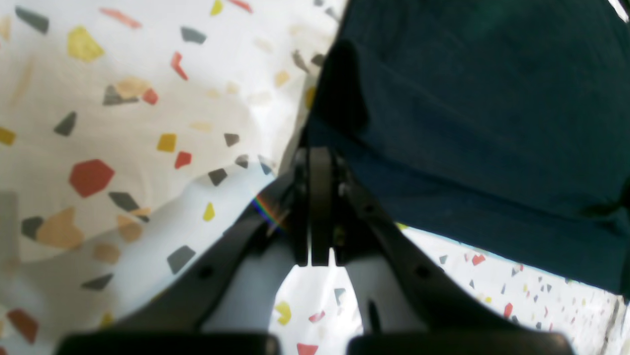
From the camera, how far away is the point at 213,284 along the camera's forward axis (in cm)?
6.2

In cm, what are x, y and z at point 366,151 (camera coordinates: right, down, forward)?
(3.1, -1.5, 16.5)

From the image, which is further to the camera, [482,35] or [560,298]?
[560,298]

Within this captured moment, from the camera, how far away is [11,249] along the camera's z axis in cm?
9.7

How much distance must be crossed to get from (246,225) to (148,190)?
6.2cm

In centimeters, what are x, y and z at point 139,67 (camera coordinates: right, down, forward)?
(-7.3, -4.6, 11.5)

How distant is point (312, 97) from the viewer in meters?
0.150

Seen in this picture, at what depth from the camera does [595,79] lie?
0.305 m

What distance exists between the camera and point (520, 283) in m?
0.244

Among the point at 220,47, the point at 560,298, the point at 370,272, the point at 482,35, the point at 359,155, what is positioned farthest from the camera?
the point at 560,298

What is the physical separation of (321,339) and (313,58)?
15.6 cm

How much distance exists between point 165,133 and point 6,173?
2.12 inches

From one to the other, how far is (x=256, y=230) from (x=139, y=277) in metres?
0.072

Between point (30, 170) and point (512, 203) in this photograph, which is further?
point (512, 203)

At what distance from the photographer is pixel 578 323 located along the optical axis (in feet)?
0.996

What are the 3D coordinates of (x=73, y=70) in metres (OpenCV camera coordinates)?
(-0.093, -0.041, 0.106)

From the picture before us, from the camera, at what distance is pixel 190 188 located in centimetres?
12.4

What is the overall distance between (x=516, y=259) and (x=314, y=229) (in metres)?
0.231

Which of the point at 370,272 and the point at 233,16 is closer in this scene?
the point at 370,272

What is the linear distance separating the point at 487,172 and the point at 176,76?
22.2cm

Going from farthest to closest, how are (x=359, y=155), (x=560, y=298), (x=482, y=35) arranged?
(x=560, y=298)
(x=482, y=35)
(x=359, y=155)

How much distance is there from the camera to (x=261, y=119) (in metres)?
0.139

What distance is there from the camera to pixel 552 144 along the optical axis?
26.3cm
